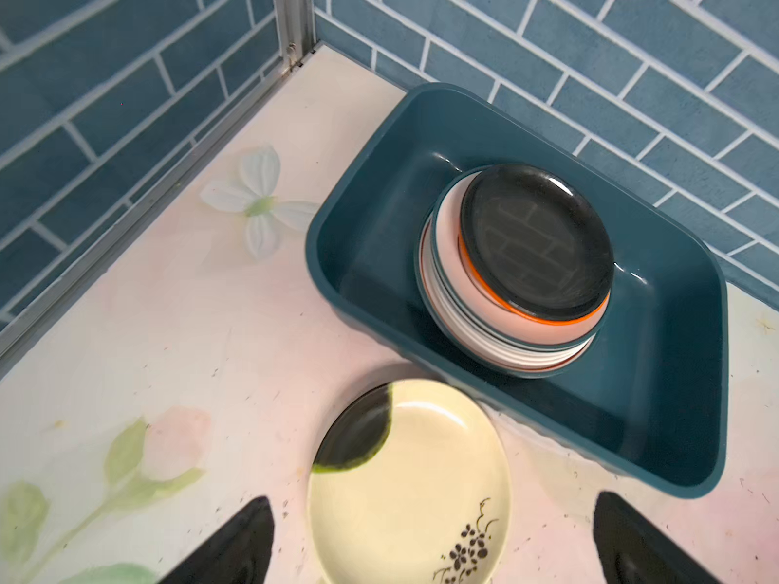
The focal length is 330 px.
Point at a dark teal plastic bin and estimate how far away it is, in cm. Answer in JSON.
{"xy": [634, 406], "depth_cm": 32.9}
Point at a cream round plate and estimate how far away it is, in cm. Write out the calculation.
Position in the image: (410, 471)
Edges: (309, 481), (509, 481)
Size in the image = 509 - 309 = 200 px
Physical size: about 15.2 cm
Depth = focal length * physical size / size in the image = 330 * 15.2 / 200 = 25.1 cm
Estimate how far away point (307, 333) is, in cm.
27.5
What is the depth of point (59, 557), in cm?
19.4
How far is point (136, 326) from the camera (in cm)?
24.5
